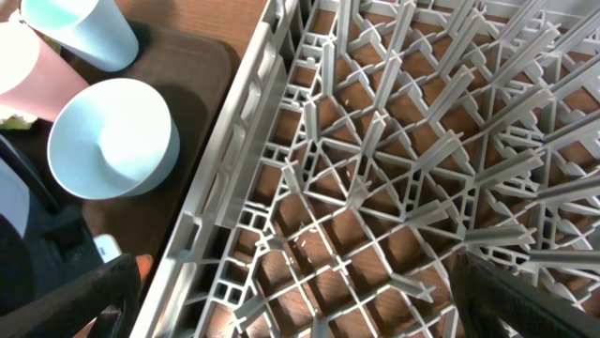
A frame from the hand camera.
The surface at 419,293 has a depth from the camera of 0.221 meters.
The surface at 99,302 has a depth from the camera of 0.075 meters.
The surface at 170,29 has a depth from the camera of 0.357 meters.
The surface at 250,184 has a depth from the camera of 0.286 meters.
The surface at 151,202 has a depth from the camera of 0.308 meters.
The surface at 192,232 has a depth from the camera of 0.220 meters.
